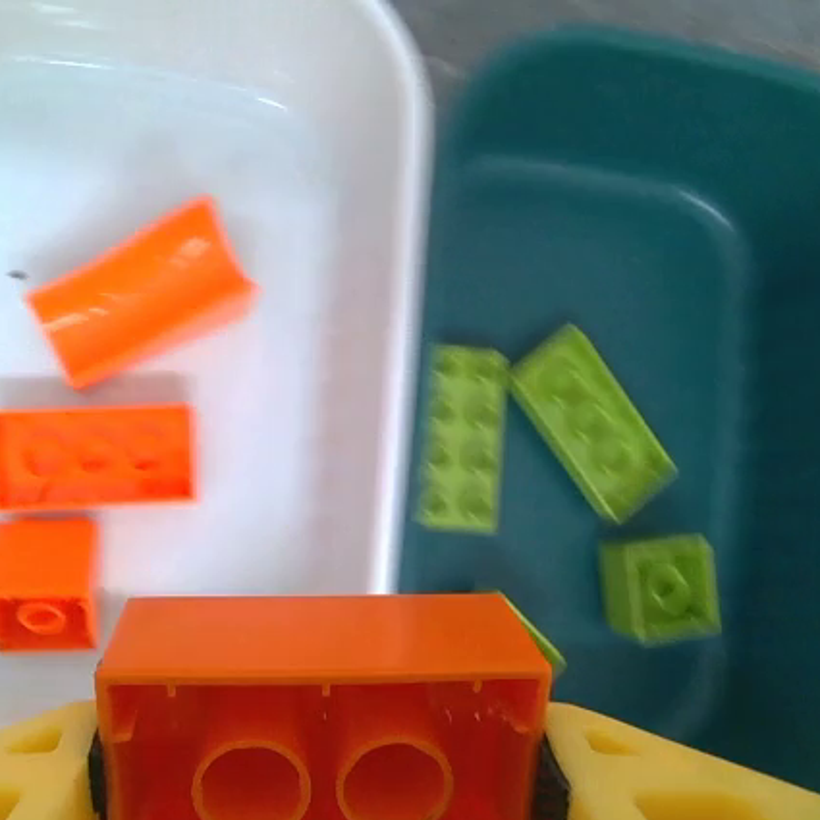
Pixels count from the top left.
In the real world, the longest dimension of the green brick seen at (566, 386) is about 6.7 cm.
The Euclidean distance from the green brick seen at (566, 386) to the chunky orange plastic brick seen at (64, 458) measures 17.4 cm.
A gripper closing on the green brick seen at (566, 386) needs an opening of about 3.4 cm.
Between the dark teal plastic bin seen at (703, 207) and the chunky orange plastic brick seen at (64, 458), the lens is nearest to the chunky orange plastic brick.
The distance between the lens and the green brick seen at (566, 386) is 27.1 cm.
